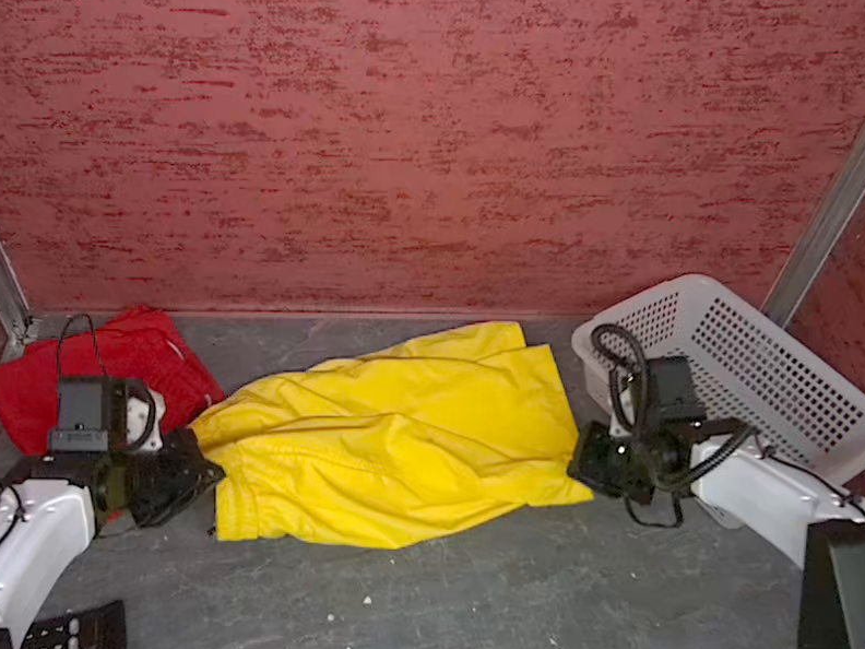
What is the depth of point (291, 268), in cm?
119.2
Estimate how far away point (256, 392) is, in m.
1.068
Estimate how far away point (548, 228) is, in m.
1.140
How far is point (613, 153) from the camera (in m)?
1.045
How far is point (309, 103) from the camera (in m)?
0.984
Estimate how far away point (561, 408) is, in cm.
107.7
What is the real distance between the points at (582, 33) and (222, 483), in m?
0.666
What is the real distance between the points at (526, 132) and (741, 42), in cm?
26.2
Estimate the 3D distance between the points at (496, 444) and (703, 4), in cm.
57.9
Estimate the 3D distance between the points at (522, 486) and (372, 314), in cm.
42.0
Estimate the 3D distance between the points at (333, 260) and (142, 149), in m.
0.311
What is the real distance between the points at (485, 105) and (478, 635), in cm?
64.4
